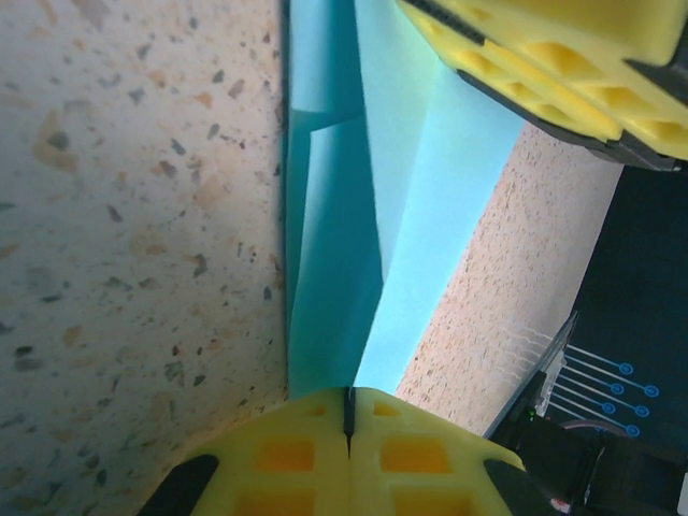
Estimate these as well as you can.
Along the camera's viewing axis, the surface at (555, 403) is 0.702 meters out.
The surface at (588, 210) lies at roughly 0.387 meters from the camera.
The distance between the lens and the surface at (489, 362) is 0.258 meters.
